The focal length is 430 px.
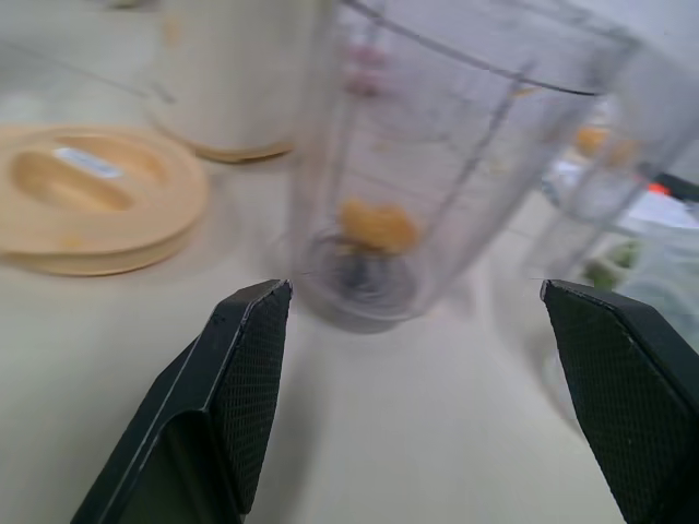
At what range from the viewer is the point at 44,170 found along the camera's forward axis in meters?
0.250

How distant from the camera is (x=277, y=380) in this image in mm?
89

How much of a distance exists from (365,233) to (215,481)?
0.535ft

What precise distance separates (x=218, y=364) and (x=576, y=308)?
0.069m

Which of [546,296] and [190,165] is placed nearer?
[546,296]

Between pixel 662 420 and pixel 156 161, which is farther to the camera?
pixel 156 161

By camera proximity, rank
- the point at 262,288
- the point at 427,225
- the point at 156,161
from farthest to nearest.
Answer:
the point at 156,161, the point at 427,225, the point at 262,288

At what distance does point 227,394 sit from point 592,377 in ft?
0.211

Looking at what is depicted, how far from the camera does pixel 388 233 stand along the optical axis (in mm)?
212

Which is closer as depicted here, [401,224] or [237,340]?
[237,340]

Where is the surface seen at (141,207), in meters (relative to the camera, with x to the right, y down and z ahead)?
(-0.121, -0.033, 0.253)

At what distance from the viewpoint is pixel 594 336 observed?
7.8 centimetres

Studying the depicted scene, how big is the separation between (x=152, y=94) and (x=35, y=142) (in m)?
0.101

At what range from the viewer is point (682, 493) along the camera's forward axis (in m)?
0.061

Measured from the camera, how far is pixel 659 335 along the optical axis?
2.62 inches

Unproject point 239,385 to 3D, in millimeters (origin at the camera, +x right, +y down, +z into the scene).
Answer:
(-16, 19, 66)

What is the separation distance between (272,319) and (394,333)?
18.6cm

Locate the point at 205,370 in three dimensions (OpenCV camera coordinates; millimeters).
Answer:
(-20, 15, 61)

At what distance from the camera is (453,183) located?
18.2cm

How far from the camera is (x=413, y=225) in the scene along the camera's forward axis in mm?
205

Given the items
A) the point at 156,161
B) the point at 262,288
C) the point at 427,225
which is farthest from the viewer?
the point at 156,161

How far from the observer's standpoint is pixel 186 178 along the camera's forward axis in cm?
28.8

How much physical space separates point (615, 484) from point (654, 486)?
10 millimetres
